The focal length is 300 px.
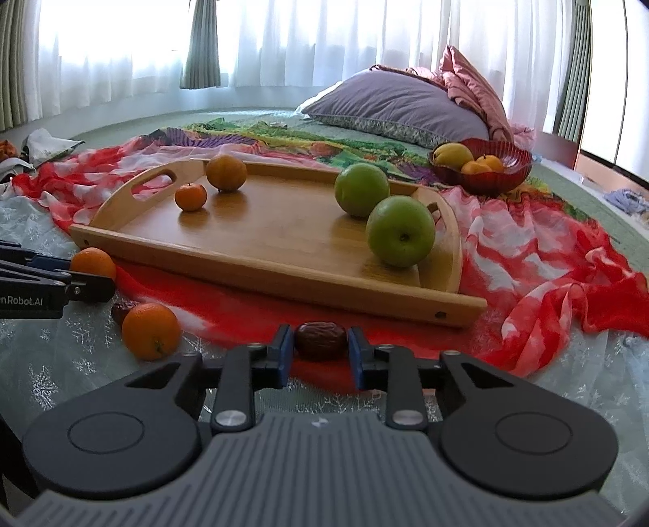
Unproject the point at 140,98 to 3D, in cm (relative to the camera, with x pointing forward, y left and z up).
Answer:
(120.6, 97.3, 86.7)

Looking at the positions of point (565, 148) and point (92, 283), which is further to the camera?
point (565, 148)

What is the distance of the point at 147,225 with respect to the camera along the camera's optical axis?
0.903 feet

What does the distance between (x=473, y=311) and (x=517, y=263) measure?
14.2 cm

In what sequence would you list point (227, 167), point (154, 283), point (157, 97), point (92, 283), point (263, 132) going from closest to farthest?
point (92, 283) < point (154, 283) < point (227, 167) < point (263, 132) < point (157, 97)

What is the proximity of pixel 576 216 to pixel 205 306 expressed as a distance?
0.614 meters

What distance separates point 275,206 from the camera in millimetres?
326

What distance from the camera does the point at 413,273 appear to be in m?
0.239

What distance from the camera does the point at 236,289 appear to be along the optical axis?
0.214 m

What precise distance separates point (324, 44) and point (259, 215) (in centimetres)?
157.3

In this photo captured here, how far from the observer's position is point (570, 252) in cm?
31.2

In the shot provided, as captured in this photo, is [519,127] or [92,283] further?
[519,127]

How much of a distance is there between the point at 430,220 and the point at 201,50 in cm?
180.7

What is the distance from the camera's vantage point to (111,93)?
3.219 ft

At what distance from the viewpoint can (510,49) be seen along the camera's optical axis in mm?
1092

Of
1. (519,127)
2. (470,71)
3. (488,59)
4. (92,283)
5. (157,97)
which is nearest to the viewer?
(92,283)

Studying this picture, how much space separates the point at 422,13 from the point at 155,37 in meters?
1.427

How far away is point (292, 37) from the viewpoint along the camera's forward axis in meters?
1.364

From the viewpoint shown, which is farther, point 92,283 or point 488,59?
point 488,59

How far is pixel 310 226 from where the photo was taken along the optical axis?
29.5 centimetres

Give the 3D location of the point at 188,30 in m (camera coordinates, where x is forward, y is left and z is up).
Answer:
(1.240, 0.788, 1.352)

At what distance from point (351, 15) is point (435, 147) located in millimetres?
1080

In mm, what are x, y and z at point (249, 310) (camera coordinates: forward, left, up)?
(198, 51, -31)
